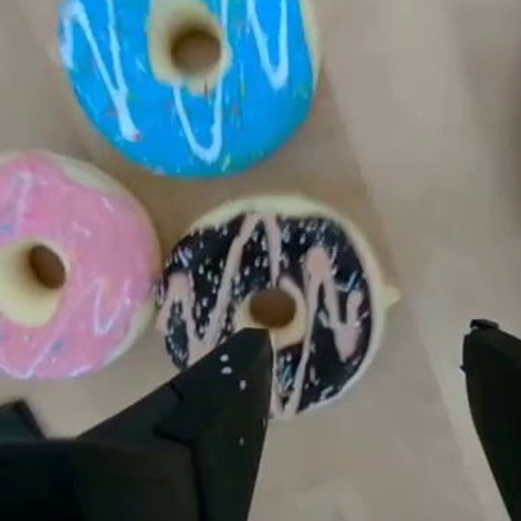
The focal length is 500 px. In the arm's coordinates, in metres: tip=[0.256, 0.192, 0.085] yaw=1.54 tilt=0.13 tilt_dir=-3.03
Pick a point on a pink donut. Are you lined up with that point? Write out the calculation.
Pink donut: pixel (31, 200)
Spot straight below the gripper: (354, 265)
Offset right in the picture ≈ -0.108 m
Offset up in the picture ≈ 0.022 m
Picture right, in the arm's axes = (cos(yaw), sin(yaw)) = (cos(1.54), sin(1.54)) = (0.031, 1.000)
Picture up, in the arm's axes = (-sin(yaw), cos(yaw)) = (-1.000, 0.031)
Move = offset right * picture right + offset up * picture up = -0.108 * (0.031, 1.000) + 0.022 * (-1.000, 0.031) = (-0.025, -0.107) m
New position = tip + move = (0.256, 0.192) + (-0.025, -0.107) = (0.231, 0.085) m
Length of the move = sqrt((-0.025)^2 + (-0.107)^2) = 0.110 m
Lined up (within 0.02 m)? 0.110 >= 0.02, so no
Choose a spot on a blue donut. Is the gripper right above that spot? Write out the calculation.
Blue donut: pixel (193, 130)
Spot straight below the gripper: (354, 265)
Offset right in the picture ≈ -0.053 m
Offset up in the picture ≈ 0.044 m
Picture right, in the arm's axes = (cos(yaw), sin(yaw)) = (cos(1.54), sin(1.54)) = (0.031, 1.000)
Picture up, in the arm's axes = (-sin(yaw), cos(yaw)) = (-1.000, 0.031)
Move = offset right * picture right + offset up * picture up = -0.053 * (0.031, 1.000) + 0.044 * (-1.000, 0.031) = (-0.046, -0.052) m
New position = tip + move = (0.256, 0.192) + (-0.046, -0.052) = (0.210, 0.140) m
Length of the move = sqrt((-0.046)^2 + (-0.052)^2) = 0.069 m
Lined up (within 0.02 m)? 0.069 >= 0.02, so no
